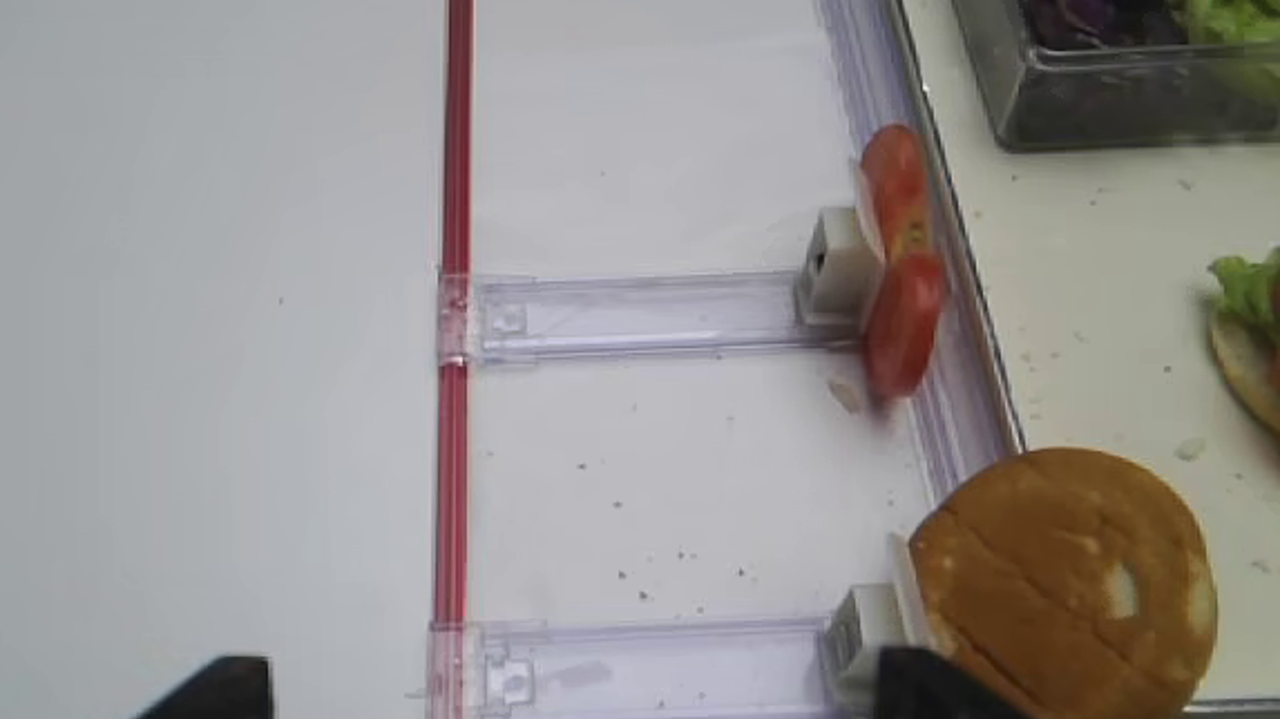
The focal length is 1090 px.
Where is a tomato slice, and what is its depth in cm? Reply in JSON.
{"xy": [901, 336], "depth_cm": 34.5}
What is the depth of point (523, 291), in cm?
41.2
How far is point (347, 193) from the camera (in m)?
0.44
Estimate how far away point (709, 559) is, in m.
0.36
